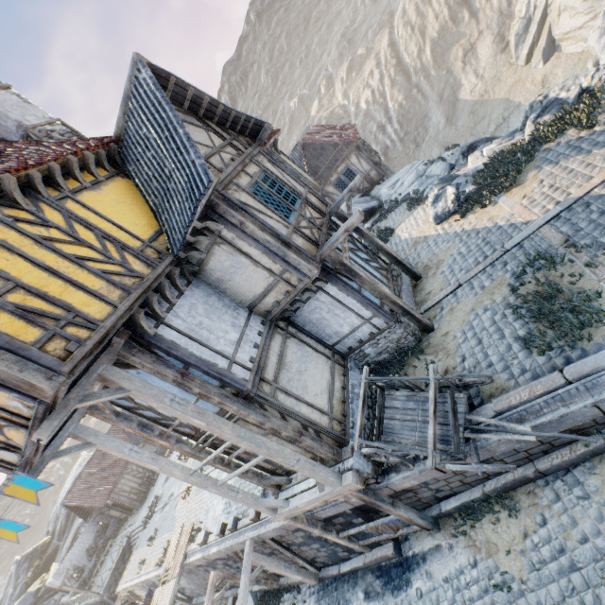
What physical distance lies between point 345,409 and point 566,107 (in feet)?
36.2

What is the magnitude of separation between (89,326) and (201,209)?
306 cm

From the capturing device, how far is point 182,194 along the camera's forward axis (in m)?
6.82

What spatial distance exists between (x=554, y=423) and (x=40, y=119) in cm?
1498

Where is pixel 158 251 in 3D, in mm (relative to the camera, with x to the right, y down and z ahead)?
(-3342, -1172, 7012)

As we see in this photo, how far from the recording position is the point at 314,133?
872 inches

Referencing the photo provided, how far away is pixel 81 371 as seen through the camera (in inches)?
196

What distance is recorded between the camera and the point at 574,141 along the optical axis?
8.34 meters

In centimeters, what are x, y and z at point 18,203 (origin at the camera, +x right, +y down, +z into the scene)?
(-522, -182, 556)

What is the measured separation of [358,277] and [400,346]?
2.72 metres

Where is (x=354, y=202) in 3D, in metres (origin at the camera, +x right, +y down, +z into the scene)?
(3.29, -6.38, 19.34)

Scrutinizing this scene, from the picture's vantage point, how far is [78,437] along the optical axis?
6.92 meters

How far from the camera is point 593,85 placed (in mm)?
8812

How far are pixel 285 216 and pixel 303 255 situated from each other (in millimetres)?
1385

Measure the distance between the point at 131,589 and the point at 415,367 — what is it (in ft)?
82.1

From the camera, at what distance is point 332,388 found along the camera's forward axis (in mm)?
8602

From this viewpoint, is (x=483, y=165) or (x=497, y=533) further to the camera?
(x=483, y=165)

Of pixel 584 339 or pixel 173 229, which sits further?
pixel 173 229

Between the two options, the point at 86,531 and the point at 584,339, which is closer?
the point at 584,339

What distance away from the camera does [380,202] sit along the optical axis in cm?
1780

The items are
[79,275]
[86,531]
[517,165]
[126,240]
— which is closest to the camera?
[79,275]

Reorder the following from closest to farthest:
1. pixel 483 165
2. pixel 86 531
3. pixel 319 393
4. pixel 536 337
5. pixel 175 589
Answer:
1. pixel 536 337
2. pixel 319 393
3. pixel 483 165
4. pixel 175 589
5. pixel 86 531

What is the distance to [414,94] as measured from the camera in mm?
41156
